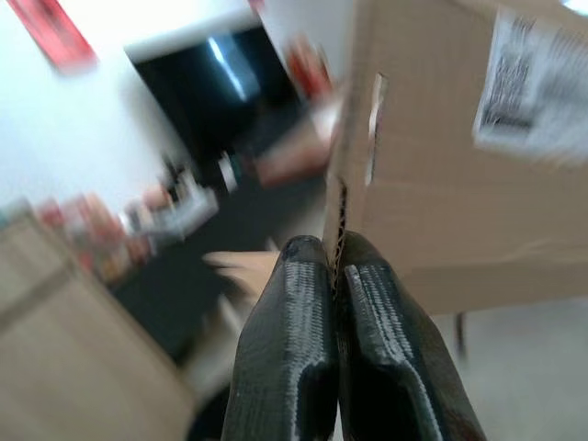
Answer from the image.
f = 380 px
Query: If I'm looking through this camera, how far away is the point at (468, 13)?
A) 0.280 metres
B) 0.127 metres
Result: B
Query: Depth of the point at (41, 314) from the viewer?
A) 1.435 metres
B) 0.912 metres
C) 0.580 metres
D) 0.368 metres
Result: B
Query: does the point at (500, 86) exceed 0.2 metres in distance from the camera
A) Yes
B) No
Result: B
